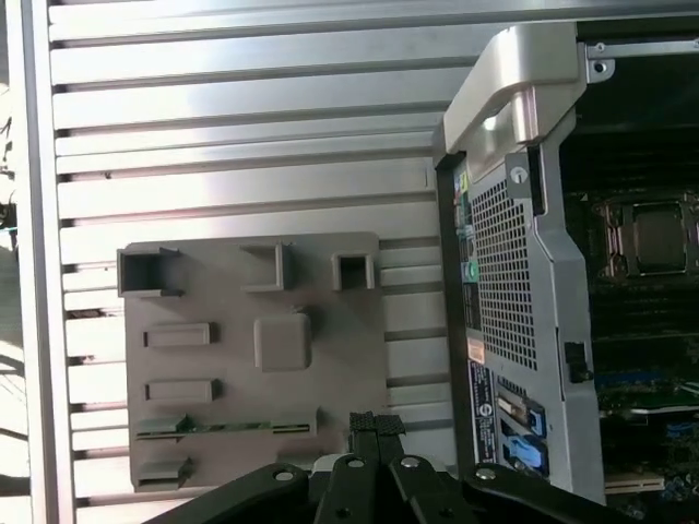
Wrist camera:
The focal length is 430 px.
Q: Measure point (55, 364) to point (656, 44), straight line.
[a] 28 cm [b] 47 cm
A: b
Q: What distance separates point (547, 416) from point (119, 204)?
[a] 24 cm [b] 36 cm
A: b
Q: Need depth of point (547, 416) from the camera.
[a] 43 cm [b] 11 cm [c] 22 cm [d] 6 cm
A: c
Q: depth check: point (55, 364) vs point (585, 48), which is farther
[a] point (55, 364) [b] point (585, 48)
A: a
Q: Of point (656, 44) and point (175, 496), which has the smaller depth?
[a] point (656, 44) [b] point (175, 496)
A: a
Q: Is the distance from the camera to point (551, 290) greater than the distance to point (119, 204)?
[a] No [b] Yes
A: a
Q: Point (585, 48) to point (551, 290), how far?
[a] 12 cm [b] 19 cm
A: a
